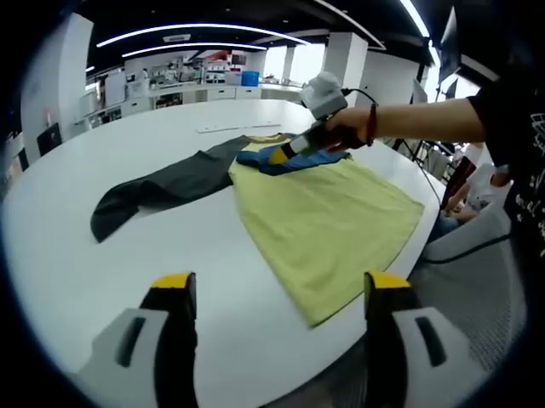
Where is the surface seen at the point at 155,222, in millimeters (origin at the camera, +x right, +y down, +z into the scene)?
(-173, 27, 209)

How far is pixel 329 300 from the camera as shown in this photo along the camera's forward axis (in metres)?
0.163

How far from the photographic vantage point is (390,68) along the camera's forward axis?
292.2cm

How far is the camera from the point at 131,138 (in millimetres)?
433

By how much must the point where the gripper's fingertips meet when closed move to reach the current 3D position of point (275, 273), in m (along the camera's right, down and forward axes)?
(-0.002, 0.025, 0.061)

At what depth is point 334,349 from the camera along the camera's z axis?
0.398 feet

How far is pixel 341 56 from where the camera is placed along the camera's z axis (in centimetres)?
285.0

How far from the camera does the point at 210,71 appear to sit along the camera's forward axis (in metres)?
4.211

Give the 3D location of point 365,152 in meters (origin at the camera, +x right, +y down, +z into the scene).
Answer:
(0.291, -0.170, 0.545)

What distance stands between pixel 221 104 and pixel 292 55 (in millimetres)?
5567

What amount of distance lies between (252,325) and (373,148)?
0.690m

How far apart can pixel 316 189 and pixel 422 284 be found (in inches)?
9.51

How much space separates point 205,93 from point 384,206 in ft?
8.060

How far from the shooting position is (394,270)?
199 millimetres

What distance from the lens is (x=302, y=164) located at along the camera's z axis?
0.373 meters

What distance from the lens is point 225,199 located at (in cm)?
26.9

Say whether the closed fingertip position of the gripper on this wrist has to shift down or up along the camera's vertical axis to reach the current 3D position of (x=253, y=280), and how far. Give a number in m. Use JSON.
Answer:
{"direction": "down", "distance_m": 0.029}

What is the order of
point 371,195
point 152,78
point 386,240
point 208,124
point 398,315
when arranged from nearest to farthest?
point 398,315 < point 386,240 < point 371,195 < point 208,124 < point 152,78

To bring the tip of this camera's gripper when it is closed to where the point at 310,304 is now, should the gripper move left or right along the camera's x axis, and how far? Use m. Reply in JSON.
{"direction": "right", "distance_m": 0.033}

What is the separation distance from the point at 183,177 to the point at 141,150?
0.241 m

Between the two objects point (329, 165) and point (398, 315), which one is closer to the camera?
point (398, 315)

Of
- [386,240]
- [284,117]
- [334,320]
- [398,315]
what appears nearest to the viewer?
[398,315]

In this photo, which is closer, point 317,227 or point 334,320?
point 334,320

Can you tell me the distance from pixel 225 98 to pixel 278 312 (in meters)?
2.514

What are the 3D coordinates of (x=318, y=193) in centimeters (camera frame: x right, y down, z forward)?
(6.9, -1.7, 30.9)

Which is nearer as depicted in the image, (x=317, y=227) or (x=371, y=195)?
(x=317, y=227)

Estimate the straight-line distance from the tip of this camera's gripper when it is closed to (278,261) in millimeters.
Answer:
73
